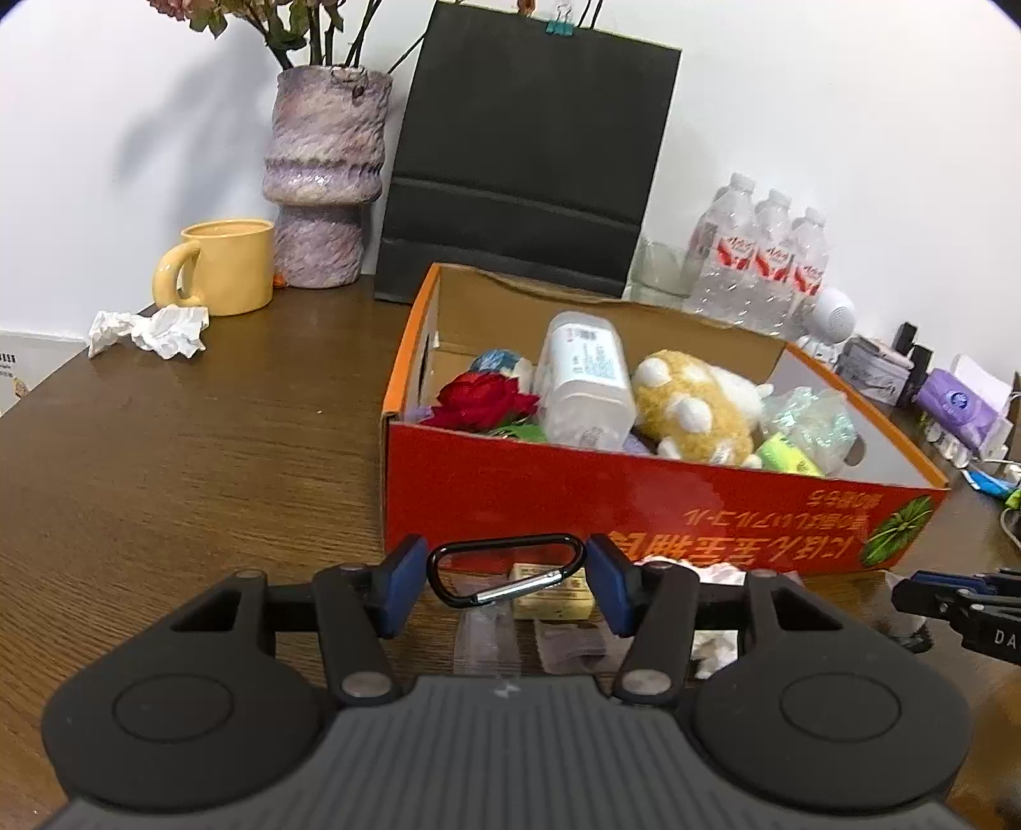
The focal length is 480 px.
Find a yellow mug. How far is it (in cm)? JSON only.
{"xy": [221, 260], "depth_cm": 34.5}
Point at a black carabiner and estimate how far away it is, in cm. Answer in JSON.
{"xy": [565, 537], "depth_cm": 16.0}
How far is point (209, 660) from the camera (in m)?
0.06
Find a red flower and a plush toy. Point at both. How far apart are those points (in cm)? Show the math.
Red flower: pixel (476, 401), depth ≈ 22.2 cm
Plush toy: pixel (700, 410), depth ≈ 25.3 cm
Difference in the image plane ≈ 12.3 cm
Depth difference = 25.3 - 22.2 = 3.1 cm
Straight-line distance = √(difference in the image plane² + depth difference²) = √(12.3² + 3.1²) = 12.7 cm
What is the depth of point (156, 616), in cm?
13.7
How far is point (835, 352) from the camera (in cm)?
58.8
